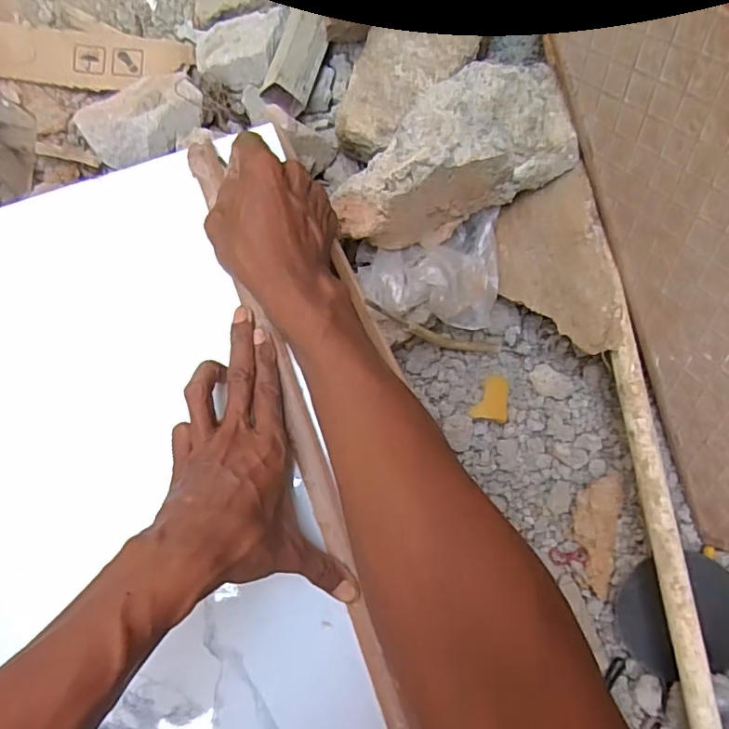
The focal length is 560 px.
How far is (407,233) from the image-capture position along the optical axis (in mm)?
466

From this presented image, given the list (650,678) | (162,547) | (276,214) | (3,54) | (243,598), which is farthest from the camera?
(3,54)

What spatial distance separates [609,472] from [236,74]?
51.0cm

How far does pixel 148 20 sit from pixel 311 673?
0.628 metres

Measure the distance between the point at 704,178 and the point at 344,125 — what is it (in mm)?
301

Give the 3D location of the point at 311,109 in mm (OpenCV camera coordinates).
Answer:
(-53, -252, 555)

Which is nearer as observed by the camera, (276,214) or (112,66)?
(276,214)

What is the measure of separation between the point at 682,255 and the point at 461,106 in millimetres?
190

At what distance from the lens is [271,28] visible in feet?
1.765

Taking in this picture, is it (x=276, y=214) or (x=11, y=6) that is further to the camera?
(x=11, y=6)

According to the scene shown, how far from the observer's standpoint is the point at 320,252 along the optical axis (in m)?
0.365

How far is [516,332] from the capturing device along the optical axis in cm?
52.0

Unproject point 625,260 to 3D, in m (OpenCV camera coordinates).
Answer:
(0.204, -0.081, 0.441)

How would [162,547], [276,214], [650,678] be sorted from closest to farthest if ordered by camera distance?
[162,547], [276,214], [650,678]

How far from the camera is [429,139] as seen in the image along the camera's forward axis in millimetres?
424

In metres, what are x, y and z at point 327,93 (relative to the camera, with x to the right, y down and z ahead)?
(-0.037, -0.270, 0.561)

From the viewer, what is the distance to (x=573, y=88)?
1.408 ft

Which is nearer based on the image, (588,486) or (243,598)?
(243,598)

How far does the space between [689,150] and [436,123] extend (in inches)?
6.77

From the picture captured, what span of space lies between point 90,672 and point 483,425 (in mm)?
370

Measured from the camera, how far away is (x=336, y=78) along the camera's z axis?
566 mm

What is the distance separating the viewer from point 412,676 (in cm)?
23.9

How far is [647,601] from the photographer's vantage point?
45.8 cm
